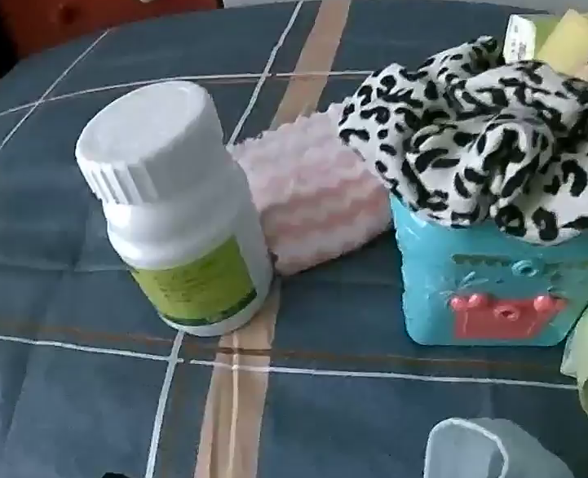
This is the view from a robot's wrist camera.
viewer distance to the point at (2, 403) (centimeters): 21.2
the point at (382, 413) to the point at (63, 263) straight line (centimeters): 19.3
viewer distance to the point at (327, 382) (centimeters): 19.4
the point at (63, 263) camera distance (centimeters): 26.3
